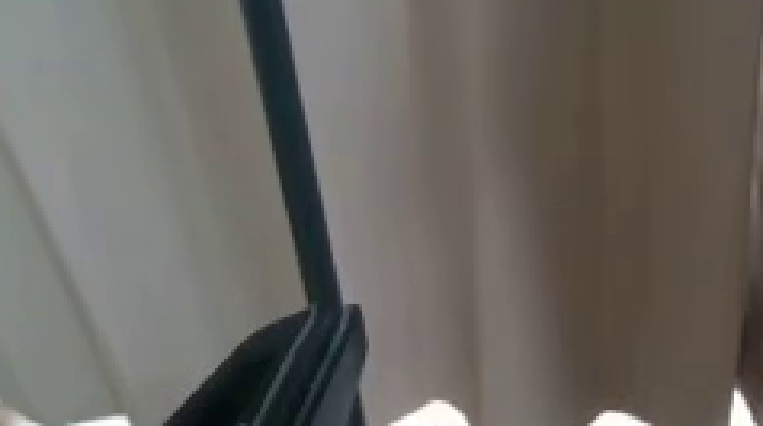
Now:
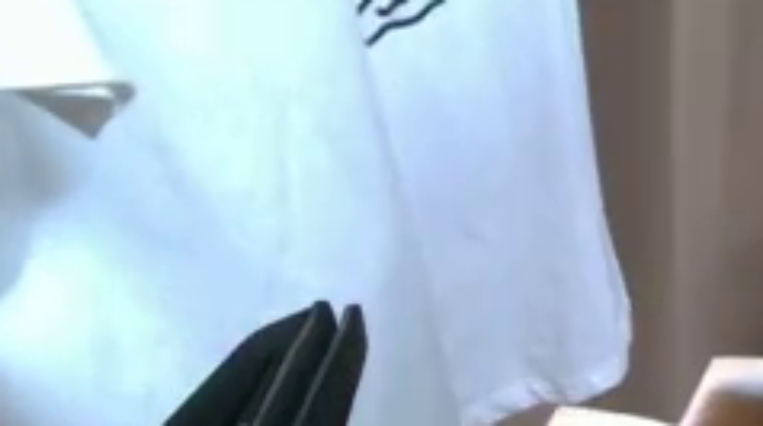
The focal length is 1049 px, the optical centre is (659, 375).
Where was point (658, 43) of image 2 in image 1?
out of view
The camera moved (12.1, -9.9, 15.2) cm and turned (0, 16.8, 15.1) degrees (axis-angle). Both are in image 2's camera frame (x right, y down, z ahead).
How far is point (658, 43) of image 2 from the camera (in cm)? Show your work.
Same point in image 1: out of view, so can't triangulate
Depth ≈ 85.9 cm
